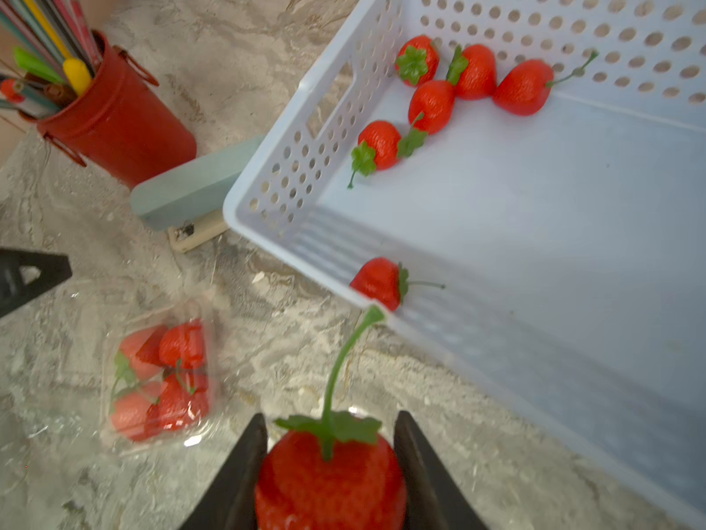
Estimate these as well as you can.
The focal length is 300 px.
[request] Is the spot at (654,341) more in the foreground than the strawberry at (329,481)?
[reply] no
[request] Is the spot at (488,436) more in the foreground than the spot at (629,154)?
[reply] yes
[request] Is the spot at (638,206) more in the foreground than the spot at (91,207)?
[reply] yes
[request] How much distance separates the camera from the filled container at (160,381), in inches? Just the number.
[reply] 8.9
